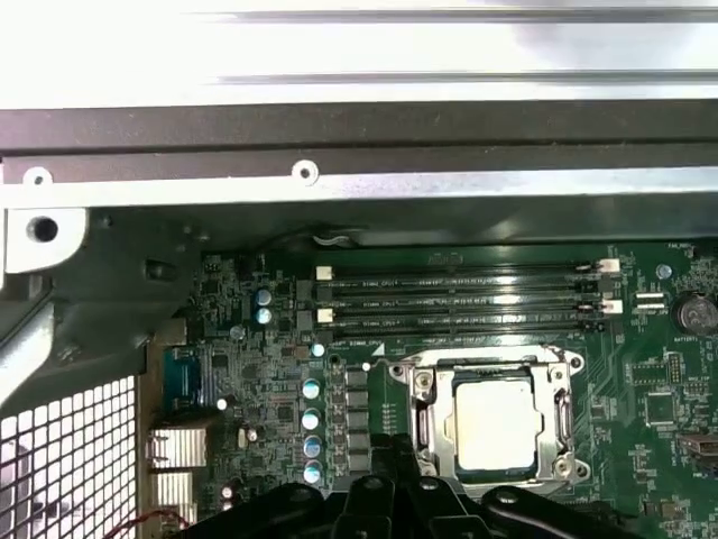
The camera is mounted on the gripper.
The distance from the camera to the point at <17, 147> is 8.1 cm.
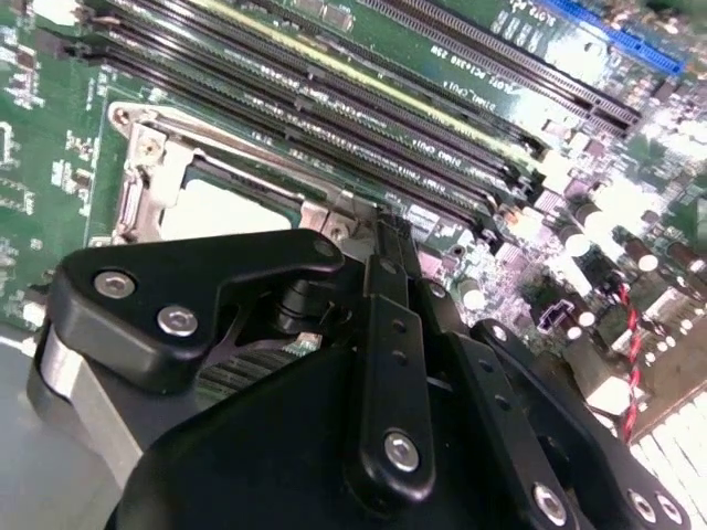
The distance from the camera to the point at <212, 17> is 12.6 cm.
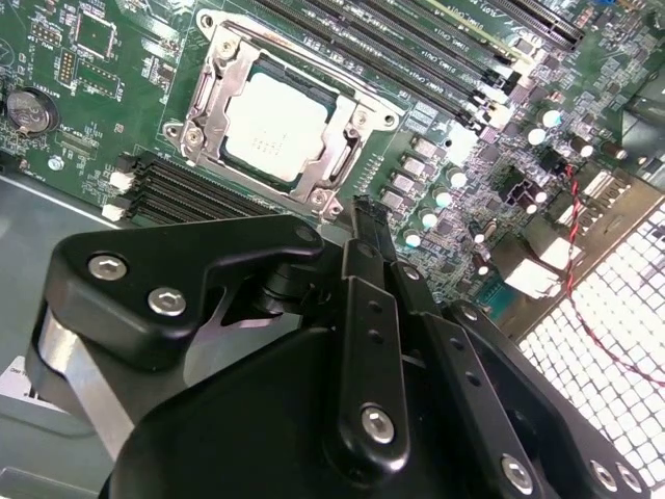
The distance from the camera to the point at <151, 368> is 7.3 cm.
